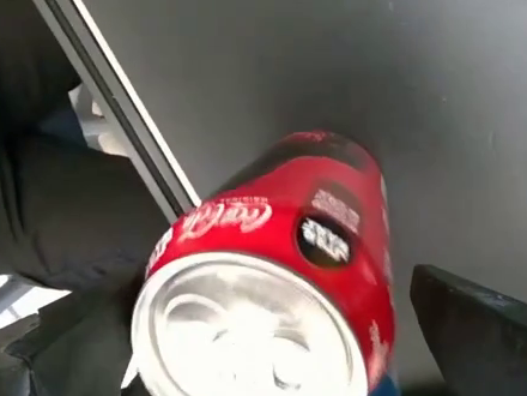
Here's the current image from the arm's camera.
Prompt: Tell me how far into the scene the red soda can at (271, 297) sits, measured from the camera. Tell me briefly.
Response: The red soda can at (271, 297) lies at roughly 7.9 cm from the camera.

